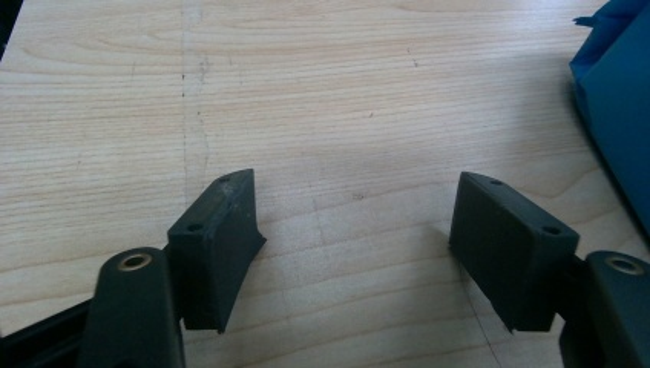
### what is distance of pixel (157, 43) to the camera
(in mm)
roughly 147 millimeters

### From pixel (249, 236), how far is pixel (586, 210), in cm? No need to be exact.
roughly 11 centimeters

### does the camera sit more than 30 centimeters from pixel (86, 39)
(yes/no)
no

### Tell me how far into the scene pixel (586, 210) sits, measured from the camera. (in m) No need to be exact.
roughly 0.11 meters

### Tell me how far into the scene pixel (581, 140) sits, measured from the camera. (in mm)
roughly 126 millimeters

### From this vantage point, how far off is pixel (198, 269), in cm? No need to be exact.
roughly 6 centimeters

